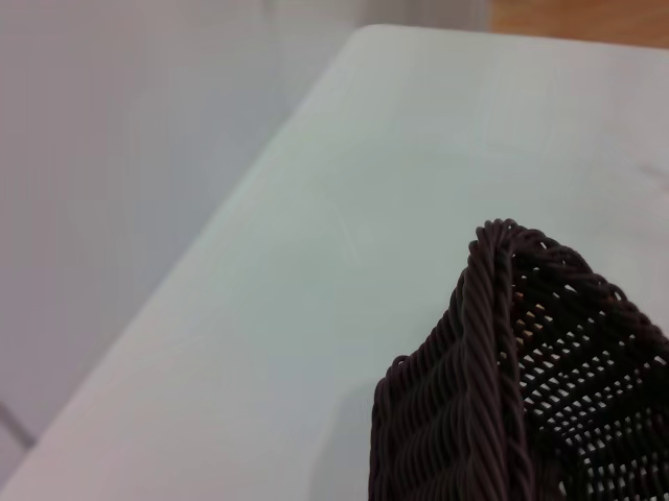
Estimate the camera's range to the spot at (58, 405). Answer in cm. Answer: 45.7 cm.
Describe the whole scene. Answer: A dark brown woven basket, partly cut off by the frame, sits on a smooth white surface with a rounded corner. The left side shows a plain pale grey area, and a blurry orange-brown patch appears at the top right. The basket is in sharper focus than the background.
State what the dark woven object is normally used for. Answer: It is normally used for holding or storing small items.
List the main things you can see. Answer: A dark woven basket and a white tabletop.
